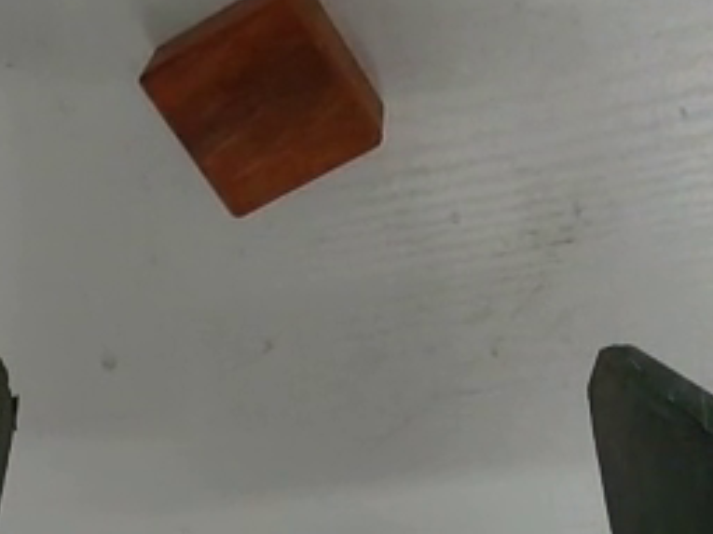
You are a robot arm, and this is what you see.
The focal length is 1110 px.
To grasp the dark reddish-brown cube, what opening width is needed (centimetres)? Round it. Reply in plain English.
Roughly 3 centimeters.

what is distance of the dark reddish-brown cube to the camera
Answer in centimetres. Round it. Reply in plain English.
About 18 centimeters from the camera.

